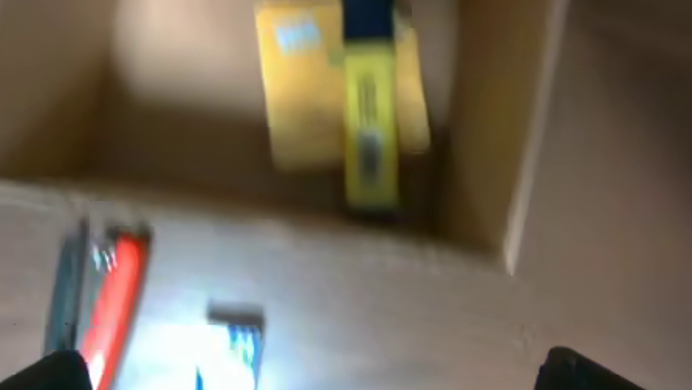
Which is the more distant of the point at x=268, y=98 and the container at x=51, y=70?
point at x=268, y=98
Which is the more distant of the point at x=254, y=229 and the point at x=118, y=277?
point at x=118, y=277
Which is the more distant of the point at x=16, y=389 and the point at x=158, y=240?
point at x=158, y=240
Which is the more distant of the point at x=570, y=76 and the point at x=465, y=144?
point at x=570, y=76
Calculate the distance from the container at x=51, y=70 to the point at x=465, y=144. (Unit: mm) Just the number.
182
